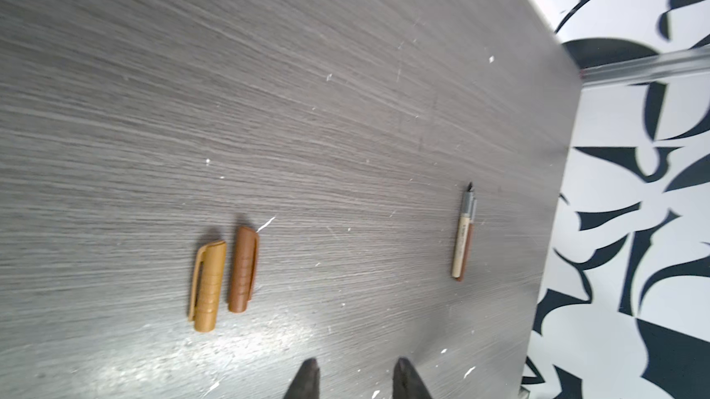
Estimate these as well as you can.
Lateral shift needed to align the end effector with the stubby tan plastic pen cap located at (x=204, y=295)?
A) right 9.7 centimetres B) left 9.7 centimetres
B)
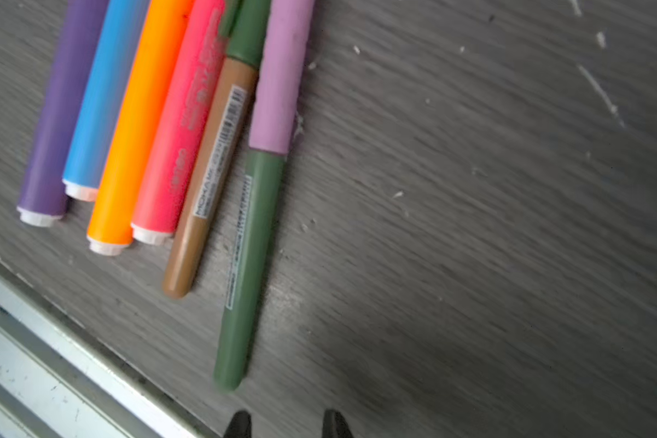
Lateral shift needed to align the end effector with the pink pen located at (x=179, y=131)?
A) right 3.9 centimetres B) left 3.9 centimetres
B)
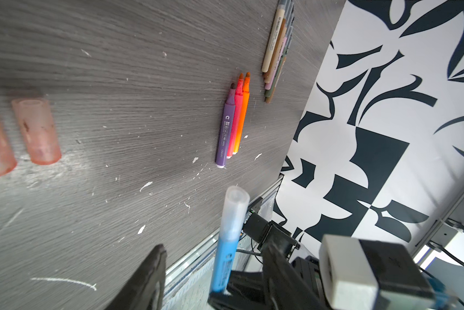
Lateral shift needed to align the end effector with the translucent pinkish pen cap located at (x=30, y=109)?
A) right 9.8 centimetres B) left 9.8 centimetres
B)
